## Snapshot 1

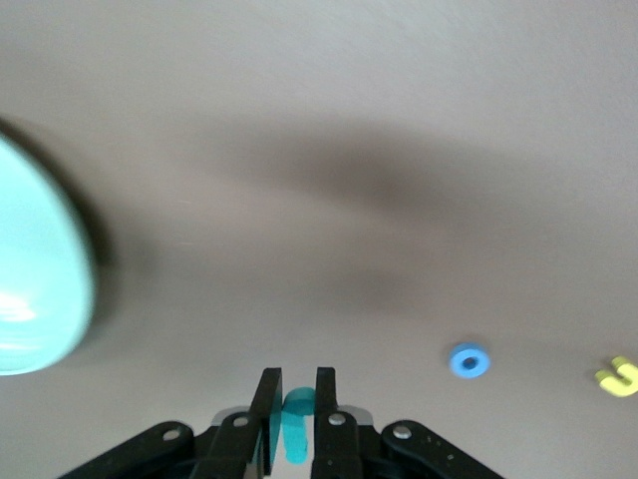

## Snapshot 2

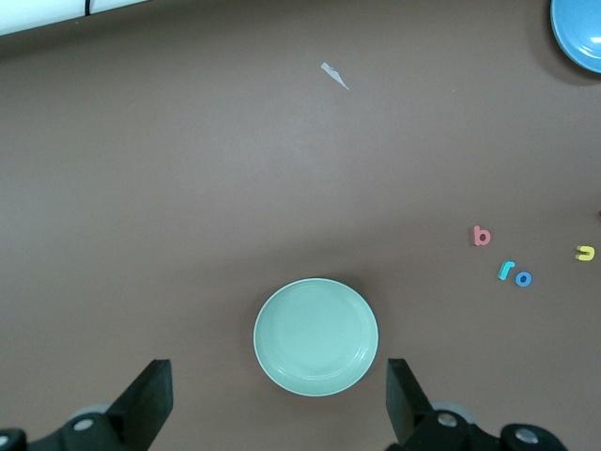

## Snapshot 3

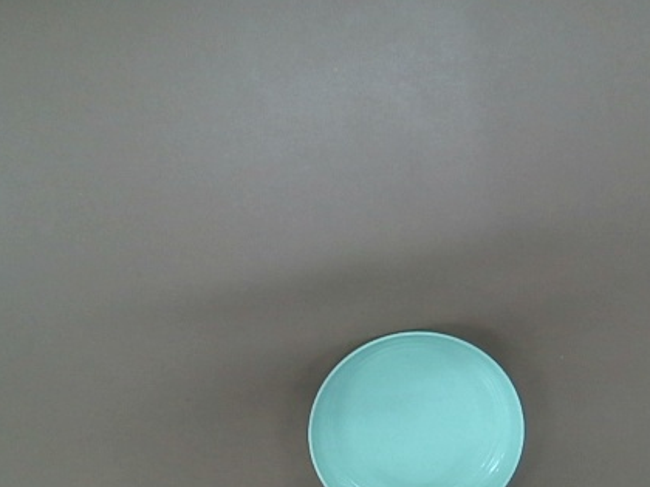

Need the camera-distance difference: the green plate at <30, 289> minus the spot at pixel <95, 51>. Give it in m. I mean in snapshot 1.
Just about 0.060 m.
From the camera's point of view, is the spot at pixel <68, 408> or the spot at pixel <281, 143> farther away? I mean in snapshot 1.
The spot at pixel <68, 408>, it's more distant.
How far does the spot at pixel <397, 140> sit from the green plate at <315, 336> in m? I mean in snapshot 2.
That's roughly 0.339 m.
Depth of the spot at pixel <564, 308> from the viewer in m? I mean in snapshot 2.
It's 0.598 m away.
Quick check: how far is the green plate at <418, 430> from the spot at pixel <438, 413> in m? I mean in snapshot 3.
That's roughly 0.025 m.
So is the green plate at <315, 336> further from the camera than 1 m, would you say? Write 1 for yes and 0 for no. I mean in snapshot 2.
0
